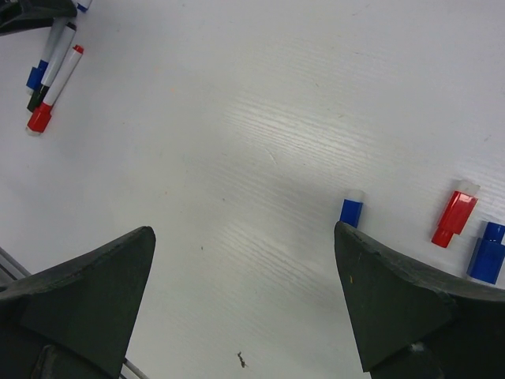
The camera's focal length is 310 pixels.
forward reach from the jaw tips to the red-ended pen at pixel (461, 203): 2.5 cm
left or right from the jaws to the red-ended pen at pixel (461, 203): Right
